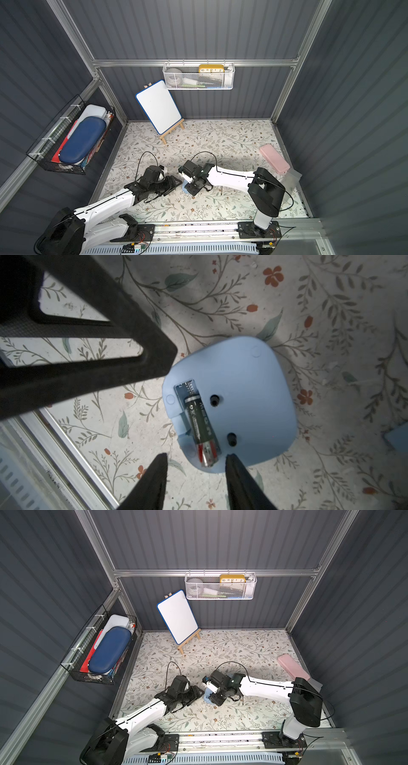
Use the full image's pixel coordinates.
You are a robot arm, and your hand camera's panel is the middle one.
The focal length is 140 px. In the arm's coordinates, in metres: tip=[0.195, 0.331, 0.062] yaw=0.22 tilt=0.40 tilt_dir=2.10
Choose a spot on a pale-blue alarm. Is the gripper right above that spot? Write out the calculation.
Pale-blue alarm: pixel (242, 391)
Going straight down, the gripper lands at: (199, 455)
Error right in the image ≈ 0.028 m
Error up in the image ≈ 0.043 m
Image right, in the arm's axes = (cos(yaw), sin(yaw)) = (cos(0.22), sin(0.22)) = (0.976, 0.218)
Image up, in the arm's axes = (-sin(yaw), cos(yaw)) = (-0.218, 0.976)
Move = error right * image right + error up * image up = 0.028 * (0.976, 0.218) + 0.043 * (-0.218, 0.976) = (0.018, 0.048) m
Goal = tip + move = (0.195, 0.331) + (0.018, 0.048) = (0.213, 0.379) m
Distance to move = sqrt(0.018^2 + 0.048^2) = 0.051 m
Lined up (within 0.02 m)? 0.051 >= 0.02, so no
